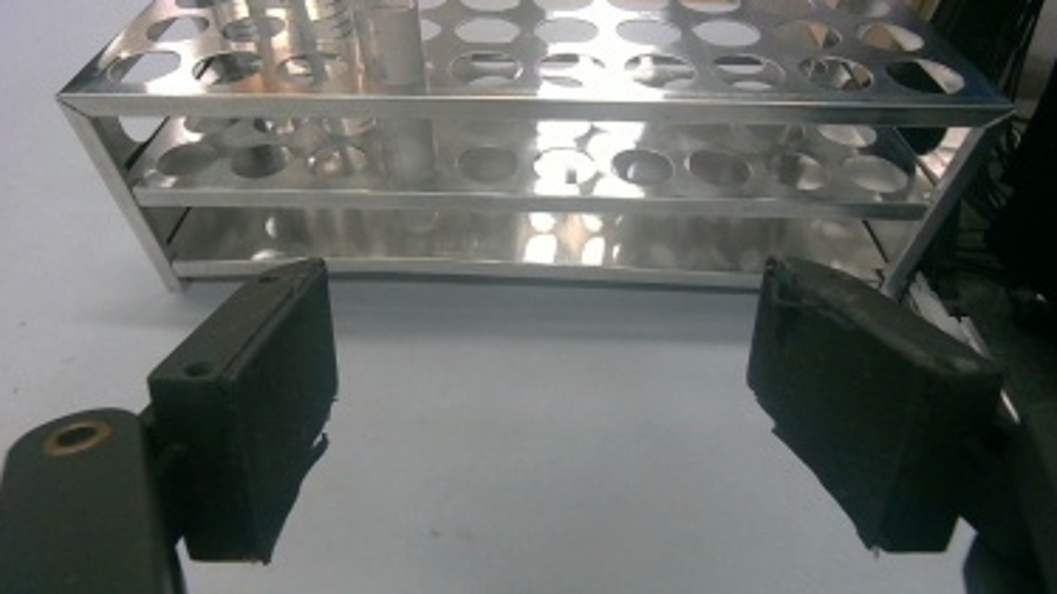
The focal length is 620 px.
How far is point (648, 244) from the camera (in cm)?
19.6
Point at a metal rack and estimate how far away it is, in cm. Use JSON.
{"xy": [281, 69], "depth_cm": 16.3}
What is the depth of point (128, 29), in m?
0.18
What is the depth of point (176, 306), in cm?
20.5
